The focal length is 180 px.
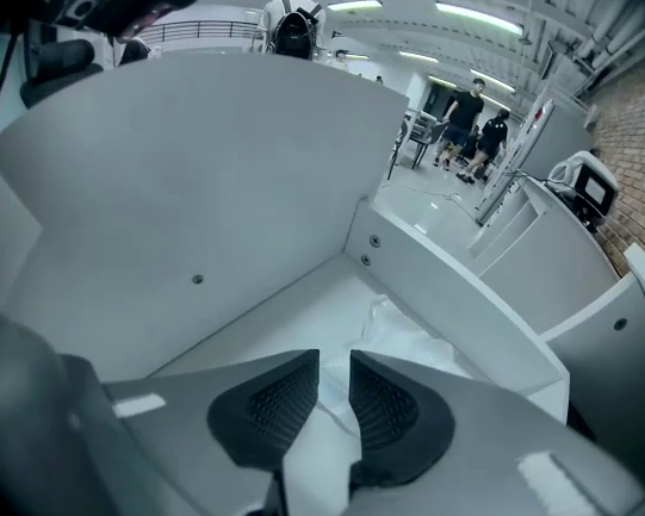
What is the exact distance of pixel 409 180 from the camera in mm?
1878

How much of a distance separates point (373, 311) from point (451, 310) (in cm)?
8.1

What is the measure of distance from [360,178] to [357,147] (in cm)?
3.5

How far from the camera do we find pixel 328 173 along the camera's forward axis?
131 millimetres

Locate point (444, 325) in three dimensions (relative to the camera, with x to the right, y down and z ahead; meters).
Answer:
(0.129, 0.073, 0.161)

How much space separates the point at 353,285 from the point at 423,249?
0.289 feet

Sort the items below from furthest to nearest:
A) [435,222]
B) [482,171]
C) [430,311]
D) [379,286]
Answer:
1. [482,171]
2. [435,222]
3. [379,286]
4. [430,311]

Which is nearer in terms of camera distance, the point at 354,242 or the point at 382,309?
the point at 382,309

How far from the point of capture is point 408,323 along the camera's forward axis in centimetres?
17.8

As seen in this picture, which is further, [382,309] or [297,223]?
[382,309]

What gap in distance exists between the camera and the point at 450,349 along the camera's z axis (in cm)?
15.9

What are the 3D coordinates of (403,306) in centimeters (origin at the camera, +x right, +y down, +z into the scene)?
(9.1, 5.5, 18.8)

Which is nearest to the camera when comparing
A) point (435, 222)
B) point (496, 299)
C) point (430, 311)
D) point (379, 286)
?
point (496, 299)

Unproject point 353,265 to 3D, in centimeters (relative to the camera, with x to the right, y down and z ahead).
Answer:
(3.9, 0.9, 22.2)

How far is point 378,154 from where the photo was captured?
155 millimetres

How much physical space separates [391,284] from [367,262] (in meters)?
0.038

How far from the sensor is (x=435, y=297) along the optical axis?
0.158 metres

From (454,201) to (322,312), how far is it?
233.7 cm

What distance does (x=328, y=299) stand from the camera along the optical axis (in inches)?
7.58

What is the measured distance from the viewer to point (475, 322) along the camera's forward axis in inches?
5.25

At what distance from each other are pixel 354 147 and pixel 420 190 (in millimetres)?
2045

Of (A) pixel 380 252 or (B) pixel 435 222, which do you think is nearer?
(A) pixel 380 252

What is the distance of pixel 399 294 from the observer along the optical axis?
191 millimetres
